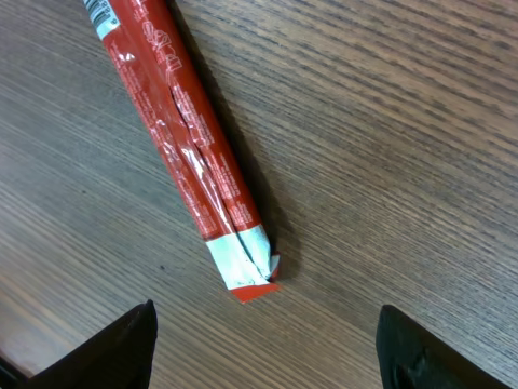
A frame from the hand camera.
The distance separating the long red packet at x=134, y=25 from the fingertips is 10 cm.
